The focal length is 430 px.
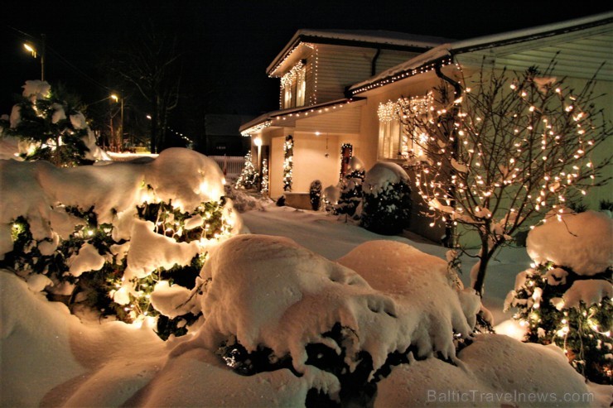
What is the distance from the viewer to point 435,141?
20.9ft

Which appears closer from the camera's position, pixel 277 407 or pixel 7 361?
pixel 277 407

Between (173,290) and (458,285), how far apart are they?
2976 mm

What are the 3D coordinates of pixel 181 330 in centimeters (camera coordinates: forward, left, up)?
(465, 136, -139)

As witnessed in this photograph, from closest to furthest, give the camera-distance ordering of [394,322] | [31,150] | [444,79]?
1. [394,322]
2. [31,150]
3. [444,79]

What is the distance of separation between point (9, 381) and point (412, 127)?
577 centimetres

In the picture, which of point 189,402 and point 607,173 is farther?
point 607,173

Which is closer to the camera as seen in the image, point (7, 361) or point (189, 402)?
point (189, 402)

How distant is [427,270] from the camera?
165 inches

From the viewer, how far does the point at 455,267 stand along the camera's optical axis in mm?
4445

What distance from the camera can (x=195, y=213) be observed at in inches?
199

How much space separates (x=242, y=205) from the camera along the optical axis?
13.9m

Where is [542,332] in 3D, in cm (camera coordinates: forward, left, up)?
(471, -261, -142)

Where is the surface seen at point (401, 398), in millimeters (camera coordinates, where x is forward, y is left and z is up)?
(3053, -681, -1397)

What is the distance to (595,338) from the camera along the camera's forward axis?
4.42 m

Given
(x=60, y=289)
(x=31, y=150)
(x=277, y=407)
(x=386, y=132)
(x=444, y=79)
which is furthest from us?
(x=386, y=132)

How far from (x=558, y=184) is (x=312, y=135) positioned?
37.6ft

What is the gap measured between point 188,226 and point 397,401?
2.99m

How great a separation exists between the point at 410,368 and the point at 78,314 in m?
3.62

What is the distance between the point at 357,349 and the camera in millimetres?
3115

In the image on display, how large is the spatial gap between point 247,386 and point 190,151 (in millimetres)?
3132

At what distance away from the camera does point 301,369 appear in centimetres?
300

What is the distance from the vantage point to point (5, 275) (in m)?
4.10
